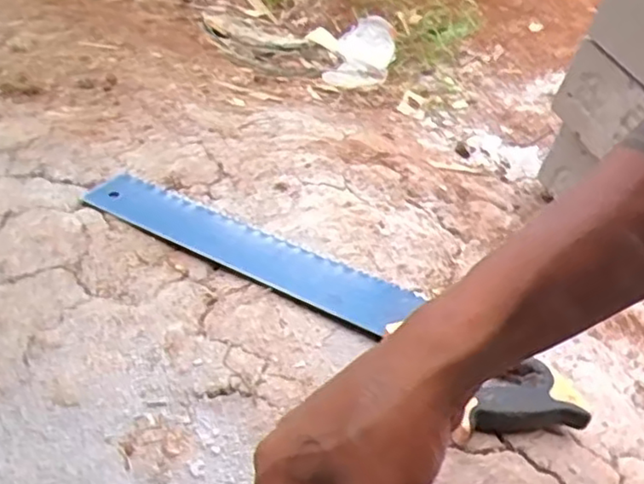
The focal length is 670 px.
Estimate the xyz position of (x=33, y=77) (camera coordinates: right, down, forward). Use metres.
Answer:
(-0.402, -0.229, 0.937)

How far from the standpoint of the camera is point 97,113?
874 millimetres

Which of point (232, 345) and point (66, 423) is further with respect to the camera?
point (232, 345)

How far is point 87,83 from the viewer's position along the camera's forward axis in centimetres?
95.2

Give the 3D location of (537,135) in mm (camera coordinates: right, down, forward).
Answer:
(340, -168, 1058)

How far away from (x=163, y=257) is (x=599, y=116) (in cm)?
49.5

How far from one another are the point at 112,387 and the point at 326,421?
0.945 feet

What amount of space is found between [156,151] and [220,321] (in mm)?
295

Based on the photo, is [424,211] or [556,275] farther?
[424,211]

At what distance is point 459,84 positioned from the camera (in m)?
1.25

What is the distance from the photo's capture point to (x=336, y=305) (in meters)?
0.60

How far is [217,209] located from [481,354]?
0.46 meters

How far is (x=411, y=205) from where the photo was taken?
0.78 meters

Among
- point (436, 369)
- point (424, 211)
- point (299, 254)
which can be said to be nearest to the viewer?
point (436, 369)

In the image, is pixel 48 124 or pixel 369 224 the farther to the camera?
pixel 48 124

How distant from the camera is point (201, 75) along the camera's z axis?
110.8cm

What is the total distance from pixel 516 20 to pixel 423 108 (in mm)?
486

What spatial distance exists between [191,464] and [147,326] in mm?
137

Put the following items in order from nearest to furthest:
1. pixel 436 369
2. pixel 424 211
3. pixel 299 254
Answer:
pixel 436 369 < pixel 299 254 < pixel 424 211

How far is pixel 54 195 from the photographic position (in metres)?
0.71

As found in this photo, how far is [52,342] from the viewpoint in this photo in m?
0.56

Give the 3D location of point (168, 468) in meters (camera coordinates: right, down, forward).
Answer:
(-0.112, 0.165, 0.491)

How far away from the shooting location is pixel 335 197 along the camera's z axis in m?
0.75
